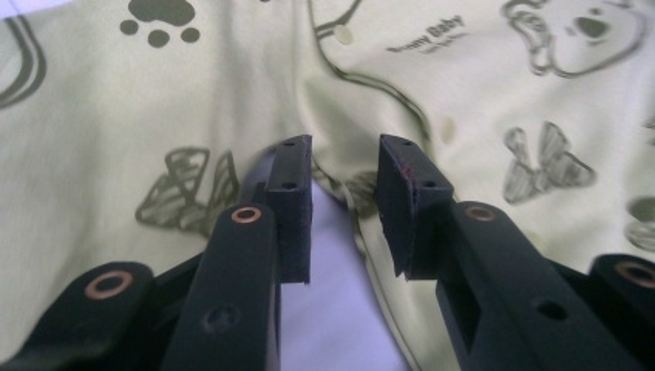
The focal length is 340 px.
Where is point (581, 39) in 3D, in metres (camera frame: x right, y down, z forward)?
(0.133, -0.077, 0.174)

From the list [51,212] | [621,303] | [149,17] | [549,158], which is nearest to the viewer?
[621,303]

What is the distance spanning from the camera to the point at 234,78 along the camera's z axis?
132 millimetres

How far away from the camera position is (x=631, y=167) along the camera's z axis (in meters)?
0.16

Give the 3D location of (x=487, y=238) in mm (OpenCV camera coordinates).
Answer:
(33, 11, 69)

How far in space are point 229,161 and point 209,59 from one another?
4.3 centimetres

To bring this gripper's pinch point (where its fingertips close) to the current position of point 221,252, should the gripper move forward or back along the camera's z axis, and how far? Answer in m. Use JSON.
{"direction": "back", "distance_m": 0.042}

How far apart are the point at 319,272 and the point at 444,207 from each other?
0.06m

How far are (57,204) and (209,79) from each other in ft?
0.22

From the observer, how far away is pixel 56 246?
106mm

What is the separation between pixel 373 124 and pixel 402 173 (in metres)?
0.04

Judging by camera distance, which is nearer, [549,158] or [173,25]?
[173,25]

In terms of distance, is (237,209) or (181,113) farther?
(181,113)

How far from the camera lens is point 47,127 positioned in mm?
114

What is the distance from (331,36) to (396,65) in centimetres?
3.1

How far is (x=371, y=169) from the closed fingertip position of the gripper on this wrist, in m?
0.02

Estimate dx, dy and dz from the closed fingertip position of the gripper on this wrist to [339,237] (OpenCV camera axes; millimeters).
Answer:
(-1, 24, 18)

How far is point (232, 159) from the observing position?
4.88 inches

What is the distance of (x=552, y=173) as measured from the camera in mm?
150

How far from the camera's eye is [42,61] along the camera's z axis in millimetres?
119

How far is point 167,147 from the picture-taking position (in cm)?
12.0

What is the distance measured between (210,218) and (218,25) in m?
0.08

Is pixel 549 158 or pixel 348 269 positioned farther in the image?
pixel 549 158

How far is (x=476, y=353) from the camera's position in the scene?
6.2 cm

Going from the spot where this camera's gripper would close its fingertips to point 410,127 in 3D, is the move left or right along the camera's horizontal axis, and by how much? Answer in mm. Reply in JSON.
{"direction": "right", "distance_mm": 27}

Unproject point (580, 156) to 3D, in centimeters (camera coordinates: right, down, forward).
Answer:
(11.8, -1.4, 15.6)

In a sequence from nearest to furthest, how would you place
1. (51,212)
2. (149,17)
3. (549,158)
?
(51,212)
(149,17)
(549,158)
